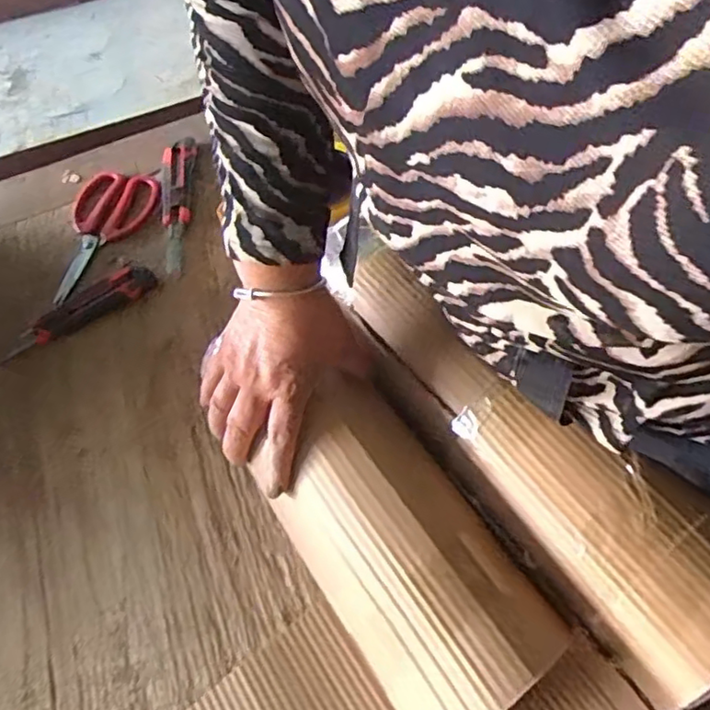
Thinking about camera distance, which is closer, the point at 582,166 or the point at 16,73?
the point at 582,166

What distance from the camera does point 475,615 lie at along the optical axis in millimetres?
402

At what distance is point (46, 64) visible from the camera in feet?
4.000

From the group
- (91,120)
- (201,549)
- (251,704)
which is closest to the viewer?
(251,704)

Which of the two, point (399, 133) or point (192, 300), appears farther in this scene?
point (192, 300)

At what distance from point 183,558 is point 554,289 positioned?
44.9 centimetres

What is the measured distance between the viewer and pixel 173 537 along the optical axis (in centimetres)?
56.0

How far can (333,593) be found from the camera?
45.4 centimetres

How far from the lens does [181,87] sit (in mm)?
1165

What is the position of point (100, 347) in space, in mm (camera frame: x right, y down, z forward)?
(-269, -11, 648)

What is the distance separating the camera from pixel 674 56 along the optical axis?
0.125 m

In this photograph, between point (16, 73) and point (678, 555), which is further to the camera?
point (16, 73)

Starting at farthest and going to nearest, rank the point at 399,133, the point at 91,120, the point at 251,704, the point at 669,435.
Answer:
the point at 91,120 → the point at 251,704 → the point at 669,435 → the point at 399,133

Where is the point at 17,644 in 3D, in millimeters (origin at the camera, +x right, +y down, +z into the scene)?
(-271, 227, 523)

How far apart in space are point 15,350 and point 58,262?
15.1 centimetres

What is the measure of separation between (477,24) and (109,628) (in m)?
0.534

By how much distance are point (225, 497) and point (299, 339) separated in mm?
201

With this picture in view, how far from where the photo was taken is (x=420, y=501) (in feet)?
1.493

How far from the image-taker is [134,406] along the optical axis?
61.7 centimetres

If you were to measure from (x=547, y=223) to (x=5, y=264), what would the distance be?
717 mm

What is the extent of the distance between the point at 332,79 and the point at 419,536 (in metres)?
0.308

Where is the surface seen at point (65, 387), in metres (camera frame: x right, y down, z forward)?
(-0.295, 0.030, 0.631)

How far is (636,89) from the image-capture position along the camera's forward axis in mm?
131
